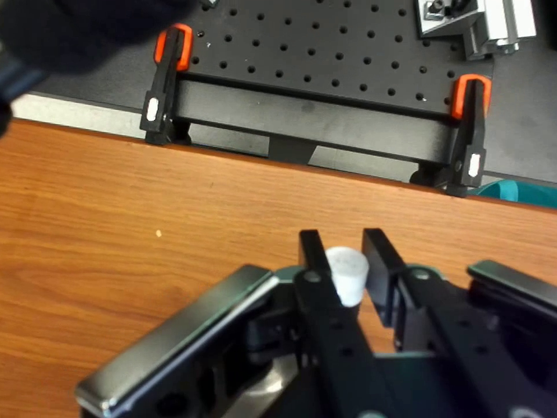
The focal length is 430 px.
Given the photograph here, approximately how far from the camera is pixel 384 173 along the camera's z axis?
41.9 cm

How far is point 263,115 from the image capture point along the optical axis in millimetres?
390

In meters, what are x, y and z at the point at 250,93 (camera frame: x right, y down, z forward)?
(-0.025, -0.106, 0.391)

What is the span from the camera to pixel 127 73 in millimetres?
388

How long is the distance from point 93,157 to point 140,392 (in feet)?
1.042

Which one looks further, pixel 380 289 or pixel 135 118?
pixel 135 118

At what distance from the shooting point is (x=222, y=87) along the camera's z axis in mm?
391

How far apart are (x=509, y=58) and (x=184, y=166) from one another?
12.45 inches

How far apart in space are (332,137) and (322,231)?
3.57 inches

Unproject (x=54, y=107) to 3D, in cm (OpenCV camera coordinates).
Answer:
(-21.5, -9.8, 40.7)

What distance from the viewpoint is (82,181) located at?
0.359m

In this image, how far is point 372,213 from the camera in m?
0.364

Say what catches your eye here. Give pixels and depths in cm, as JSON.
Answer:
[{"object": "black pegboard", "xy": [296, 53], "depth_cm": 38.2}, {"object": "table", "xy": [76, 261], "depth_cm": 35.4}]

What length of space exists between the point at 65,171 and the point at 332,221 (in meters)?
0.231

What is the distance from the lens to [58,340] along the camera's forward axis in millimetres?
349

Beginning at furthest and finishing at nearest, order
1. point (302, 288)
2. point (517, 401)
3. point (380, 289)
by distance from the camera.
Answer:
1. point (380, 289)
2. point (302, 288)
3. point (517, 401)

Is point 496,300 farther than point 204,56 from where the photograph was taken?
No

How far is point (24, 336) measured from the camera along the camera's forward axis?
0.349 m
